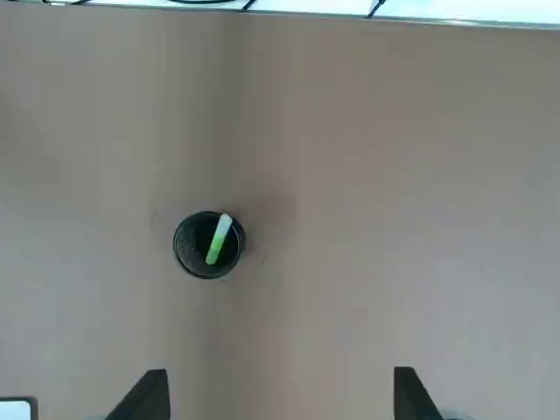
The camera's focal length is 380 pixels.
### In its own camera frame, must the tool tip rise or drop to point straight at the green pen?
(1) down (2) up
2

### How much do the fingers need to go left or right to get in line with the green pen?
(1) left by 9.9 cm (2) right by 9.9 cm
1

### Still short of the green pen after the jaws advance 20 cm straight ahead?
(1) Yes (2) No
1

